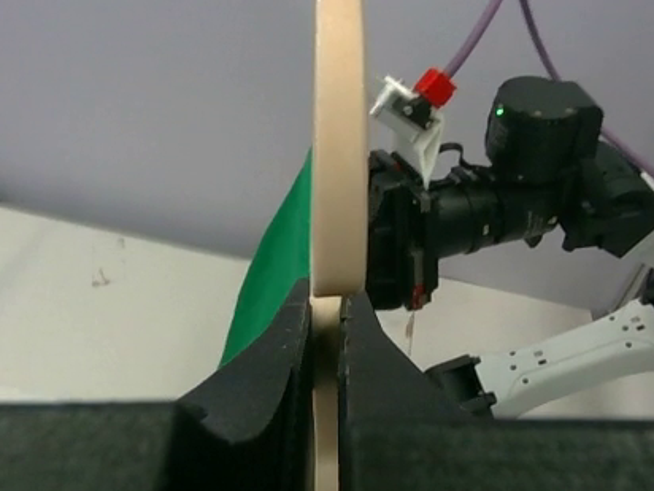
Question: Camera-to-spot at pixel [521, 99] range?
1) 0.676 metres
2) 0.405 metres
3) 1.876 metres
4) 1.126 metres
Answer: 2) 0.405 metres

Question: distance camera the spot at pixel [21, 239]
1) 8.915 metres
2) 1.963 metres
3) 0.921 metres
4) 4.183 metres
Answer: 3) 0.921 metres

Question: what is distance of the spot at pixel [407, 64] to the camera
1) 0.757 metres
2) 0.370 metres
Answer: 1) 0.757 metres

Question: How far is the spot at pixel [521, 99] to the spot at pixel [508, 307]?
1) 0.388 metres
2) 0.579 metres
3) 0.259 metres
4) 0.865 metres
Answer: 2) 0.579 metres

Question: Is the spot at pixel [508, 307] nearer than 2 metres to the camera or not?
1) No
2) Yes
Answer: 2) Yes

Question: The spot at pixel [572, 398] — depth?
1) 2.153 metres
2) 0.828 metres
3) 1.335 metres
Answer: 2) 0.828 metres

Question: please estimate depth for the spot at pixel [456, 297]
1) 0.933 metres
2) 0.247 metres
3) 0.480 metres
Answer: 1) 0.933 metres

Question: Estimate the camera's range to the spot at pixel [227, 286].
1) 0.435 metres
2) 0.905 metres
Answer: 2) 0.905 metres

